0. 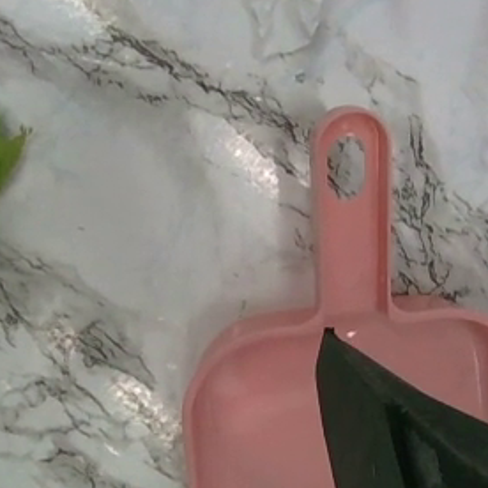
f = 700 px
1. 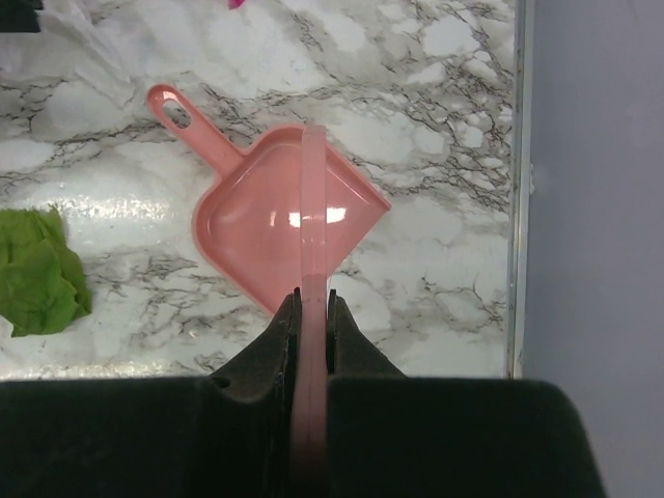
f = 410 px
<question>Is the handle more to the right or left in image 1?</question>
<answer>left</answer>
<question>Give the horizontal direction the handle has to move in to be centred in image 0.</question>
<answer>left</answer>
